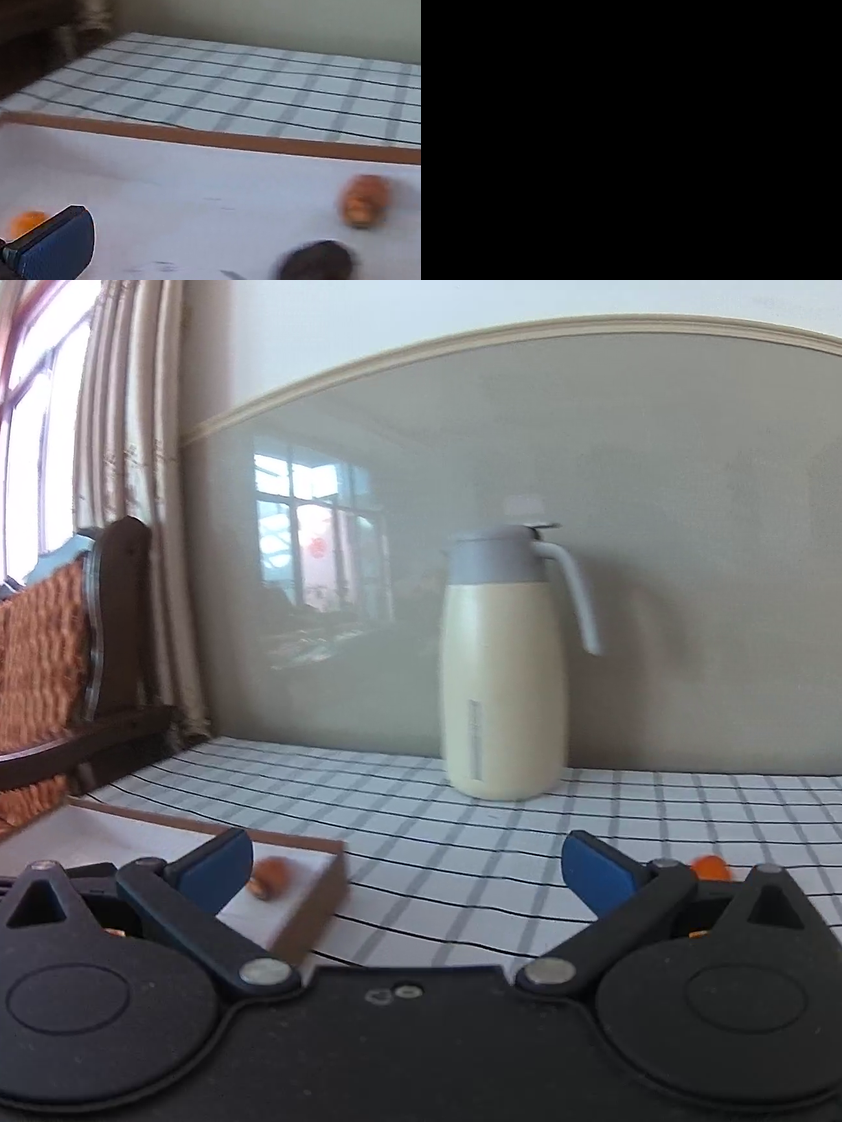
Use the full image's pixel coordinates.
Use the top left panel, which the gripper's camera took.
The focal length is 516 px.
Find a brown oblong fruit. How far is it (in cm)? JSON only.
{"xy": [365, 199], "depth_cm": 30.3}
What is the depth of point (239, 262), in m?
0.282
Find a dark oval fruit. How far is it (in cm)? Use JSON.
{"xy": [316, 276], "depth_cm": 24.4}
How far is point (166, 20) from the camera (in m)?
0.731
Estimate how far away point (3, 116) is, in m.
0.356
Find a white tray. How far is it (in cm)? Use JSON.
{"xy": [162, 163], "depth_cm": 34.3}
